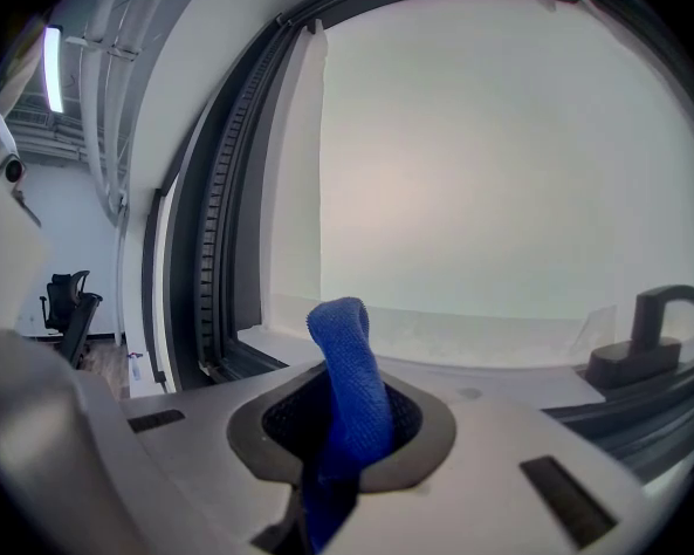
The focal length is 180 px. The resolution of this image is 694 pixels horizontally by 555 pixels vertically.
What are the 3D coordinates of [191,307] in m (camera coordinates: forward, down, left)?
(0.169, 0.036, 0.186)

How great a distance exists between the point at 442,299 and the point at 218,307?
0.226 m

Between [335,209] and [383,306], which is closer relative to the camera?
[383,306]

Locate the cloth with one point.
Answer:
(349, 374)

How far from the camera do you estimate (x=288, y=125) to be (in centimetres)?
22.3

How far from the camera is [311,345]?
0.174 meters

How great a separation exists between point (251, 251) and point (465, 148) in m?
0.250

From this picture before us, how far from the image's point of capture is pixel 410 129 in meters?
0.138

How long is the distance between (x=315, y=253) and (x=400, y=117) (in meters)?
0.173

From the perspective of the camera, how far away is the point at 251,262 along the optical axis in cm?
20.1

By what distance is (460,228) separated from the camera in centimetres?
12.2

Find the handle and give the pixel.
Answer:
[654, 331]

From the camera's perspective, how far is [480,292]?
0.114 meters

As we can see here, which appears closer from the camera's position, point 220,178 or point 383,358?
point 383,358

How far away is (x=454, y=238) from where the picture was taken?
0.124m

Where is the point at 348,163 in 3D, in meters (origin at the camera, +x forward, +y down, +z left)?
(0.171, -0.123, -0.001)

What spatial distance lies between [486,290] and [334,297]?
0.439 feet

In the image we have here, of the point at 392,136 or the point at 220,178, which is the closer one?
the point at 392,136

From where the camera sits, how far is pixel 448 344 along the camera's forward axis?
0.124 meters
